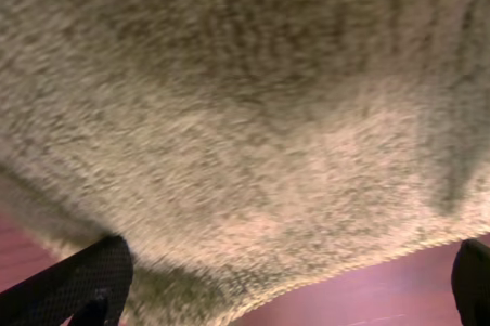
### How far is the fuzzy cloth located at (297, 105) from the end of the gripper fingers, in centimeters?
The fuzzy cloth located at (297, 105) is 4.5 centimeters away.

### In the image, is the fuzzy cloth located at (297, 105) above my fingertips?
Yes.

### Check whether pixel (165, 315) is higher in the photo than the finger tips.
No.

